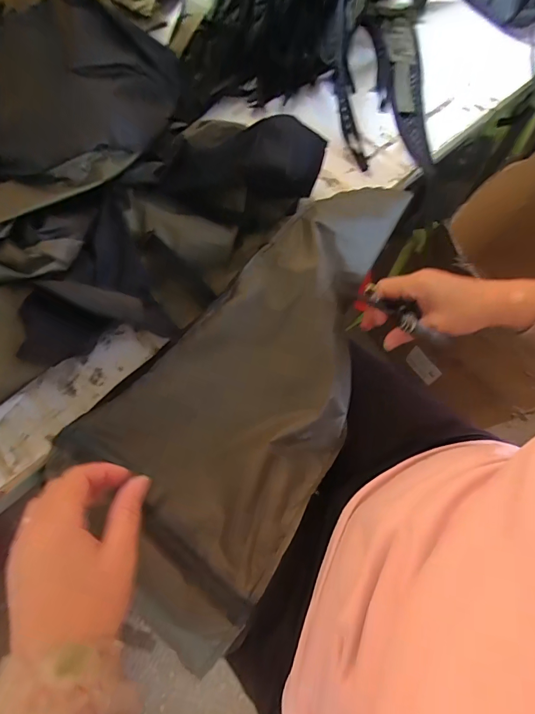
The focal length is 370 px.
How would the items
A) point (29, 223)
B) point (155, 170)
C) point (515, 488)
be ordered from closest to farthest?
point (515, 488) < point (29, 223) < point (155, 170)

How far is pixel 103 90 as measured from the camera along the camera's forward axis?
361mm

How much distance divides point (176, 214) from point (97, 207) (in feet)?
0.262

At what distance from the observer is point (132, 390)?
36.0 centimetres

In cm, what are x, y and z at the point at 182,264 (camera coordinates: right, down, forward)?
(-8.9, -9.7, 38.8)

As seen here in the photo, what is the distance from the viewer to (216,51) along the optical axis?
0.517m

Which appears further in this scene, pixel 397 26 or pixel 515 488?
pixel 397 26

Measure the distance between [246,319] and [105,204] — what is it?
0.183 m

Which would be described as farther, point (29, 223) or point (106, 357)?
point (106, 357)

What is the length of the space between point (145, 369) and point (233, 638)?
0.242 meters

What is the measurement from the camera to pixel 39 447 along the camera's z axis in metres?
0.344

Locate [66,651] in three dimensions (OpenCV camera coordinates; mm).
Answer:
(-106, 155, 196)

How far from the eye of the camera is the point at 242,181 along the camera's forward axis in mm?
415

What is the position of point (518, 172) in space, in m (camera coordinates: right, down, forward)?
(0.589, -0.434, 0.874)

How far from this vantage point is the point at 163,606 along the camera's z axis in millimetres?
311

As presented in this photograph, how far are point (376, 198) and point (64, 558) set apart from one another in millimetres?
469

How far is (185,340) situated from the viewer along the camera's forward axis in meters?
0.376

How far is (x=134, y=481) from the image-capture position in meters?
0.275

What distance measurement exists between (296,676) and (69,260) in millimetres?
400

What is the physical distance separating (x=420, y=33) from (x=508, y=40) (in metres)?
0.158

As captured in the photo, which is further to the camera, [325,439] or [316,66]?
[316,66]

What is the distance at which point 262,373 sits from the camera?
39.0 centimetres

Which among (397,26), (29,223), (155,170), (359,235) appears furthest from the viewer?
(397,26)
